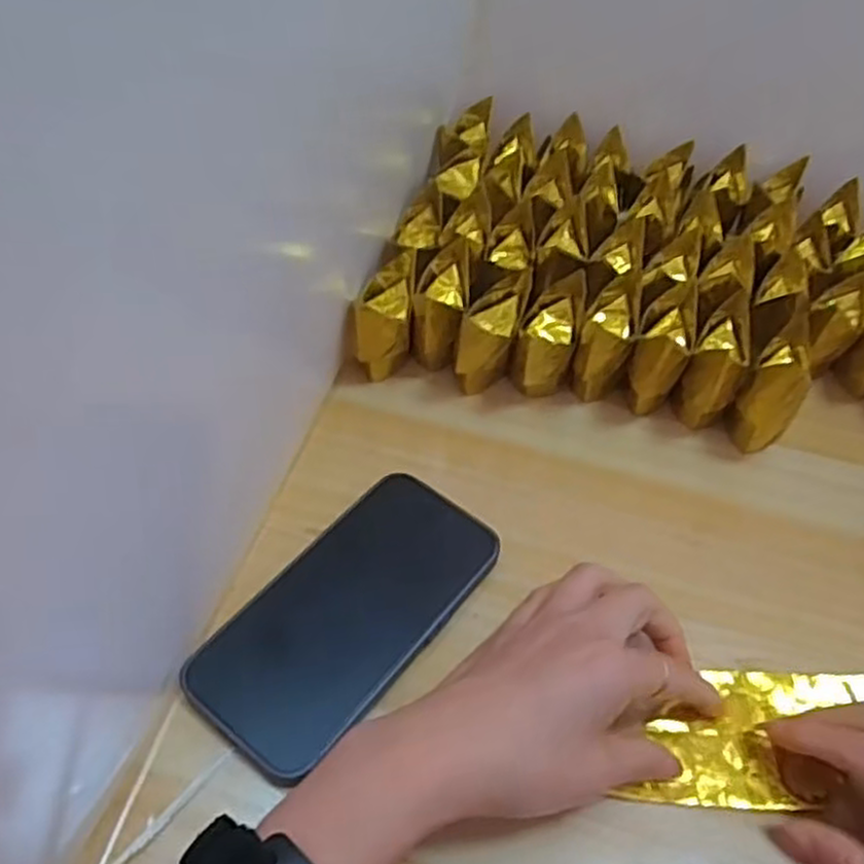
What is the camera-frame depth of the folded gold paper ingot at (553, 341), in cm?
44.0
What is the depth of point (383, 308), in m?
0.436
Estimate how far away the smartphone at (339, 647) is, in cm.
35.3
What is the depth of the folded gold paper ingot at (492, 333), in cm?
44.4
